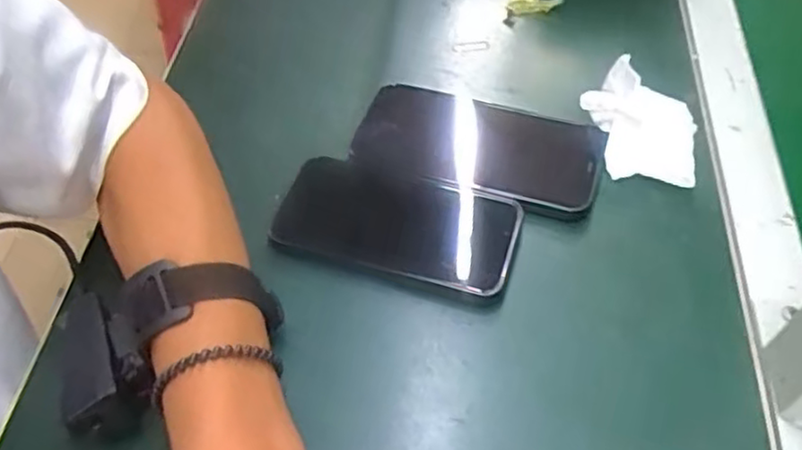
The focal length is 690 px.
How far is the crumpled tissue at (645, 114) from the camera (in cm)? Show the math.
Edges: (626, 54), (626, 178)
Real size across the view ≈ 8.1 cm
Size in the image = 178 − 54 = 124 px
Depth = focal length × real size / size in the image = 690 × 8.1 / 124 = 45.1 cm
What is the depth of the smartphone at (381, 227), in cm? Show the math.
Edges: (284, 196), (512, 253)
Real size across the view ≈ 14.6 cm
Size in the image = √((512 − 284)² + (253 − 196)²) = 235 px
Depth = focal length × real size / size in the image = 690 × 14.6 / 235 = 42.9 cm
